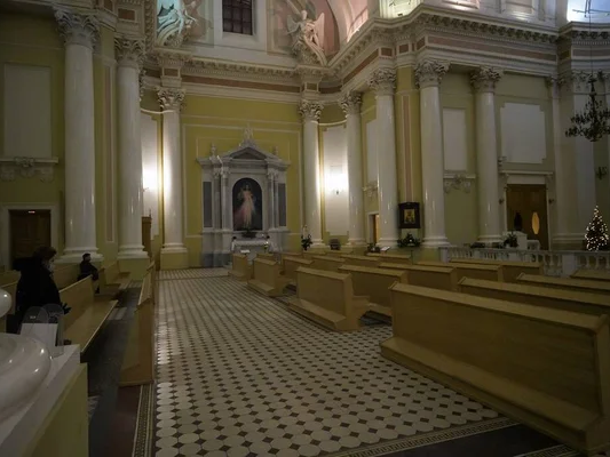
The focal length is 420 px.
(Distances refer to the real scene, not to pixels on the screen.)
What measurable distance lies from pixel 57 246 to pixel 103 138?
2.80 metres

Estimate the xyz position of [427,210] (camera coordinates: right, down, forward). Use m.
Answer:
(3.94, -0.57, 13.53)

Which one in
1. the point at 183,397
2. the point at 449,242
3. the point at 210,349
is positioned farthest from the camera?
the point at 449,242

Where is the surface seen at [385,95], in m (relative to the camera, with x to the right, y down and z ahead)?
(2.70, -4.51, 14.15)

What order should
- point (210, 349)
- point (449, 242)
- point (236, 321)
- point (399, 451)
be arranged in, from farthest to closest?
1. point (449, 242)
2. point (236, 321)
3. point (210, 349)
4. point (399, 451)

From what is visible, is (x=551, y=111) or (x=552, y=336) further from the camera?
(x=551, y=111)

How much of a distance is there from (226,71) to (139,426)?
16398 mm

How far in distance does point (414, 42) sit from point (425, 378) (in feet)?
42.2

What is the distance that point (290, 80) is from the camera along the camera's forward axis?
709 inches

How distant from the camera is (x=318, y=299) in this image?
21.2 ft

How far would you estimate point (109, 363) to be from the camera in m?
4.15

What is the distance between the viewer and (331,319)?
5584mm

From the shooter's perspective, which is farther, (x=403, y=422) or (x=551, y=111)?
(x=551, y=111)

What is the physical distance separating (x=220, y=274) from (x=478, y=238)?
8.73m

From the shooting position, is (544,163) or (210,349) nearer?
(210,349)

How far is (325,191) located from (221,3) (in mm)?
8951

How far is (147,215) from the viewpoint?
15480 millimetres

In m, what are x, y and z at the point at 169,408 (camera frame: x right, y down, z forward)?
(-1.01, 1.35, 3.08)

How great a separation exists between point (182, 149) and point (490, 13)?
12185 mm

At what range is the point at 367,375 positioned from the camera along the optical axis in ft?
12.4

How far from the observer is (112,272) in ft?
30.4

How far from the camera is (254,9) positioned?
58.5ft

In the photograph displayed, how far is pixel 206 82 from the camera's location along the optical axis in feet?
55.1
